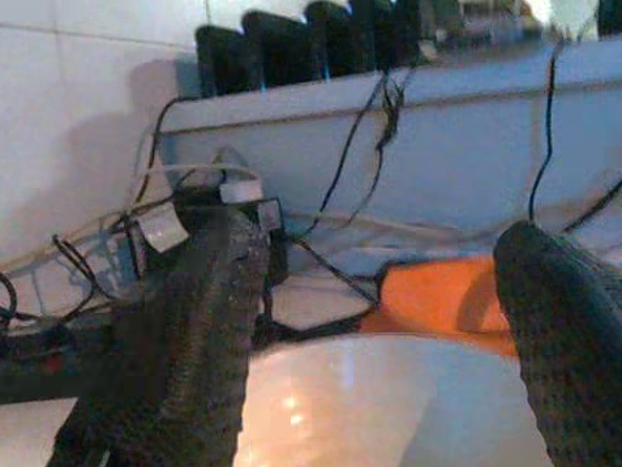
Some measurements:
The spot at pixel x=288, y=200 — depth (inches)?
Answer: 27.2 in.
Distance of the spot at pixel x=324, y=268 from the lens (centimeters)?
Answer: 63.6 cm.
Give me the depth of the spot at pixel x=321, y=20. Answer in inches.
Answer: 26.7 in.
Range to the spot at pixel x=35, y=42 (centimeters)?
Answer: 63.0 cm.
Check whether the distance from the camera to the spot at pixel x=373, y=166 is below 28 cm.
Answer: No.
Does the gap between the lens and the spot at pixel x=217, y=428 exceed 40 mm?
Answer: Yes.
